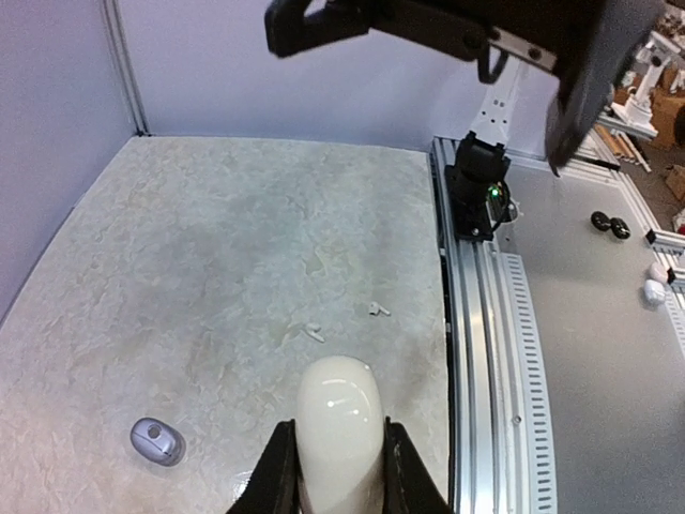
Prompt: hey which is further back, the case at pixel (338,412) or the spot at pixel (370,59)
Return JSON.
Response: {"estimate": "spot at pixel (370,59)"}

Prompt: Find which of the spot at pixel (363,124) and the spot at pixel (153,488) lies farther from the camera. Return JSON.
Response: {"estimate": "spot at pixel (363,124)"}

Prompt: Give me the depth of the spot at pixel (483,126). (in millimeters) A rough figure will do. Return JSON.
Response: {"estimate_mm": 501}

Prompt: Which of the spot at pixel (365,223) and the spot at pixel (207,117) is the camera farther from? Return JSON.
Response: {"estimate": "spot at pixel (207,117)"}

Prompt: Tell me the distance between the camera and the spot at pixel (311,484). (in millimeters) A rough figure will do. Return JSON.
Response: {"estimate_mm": 72}

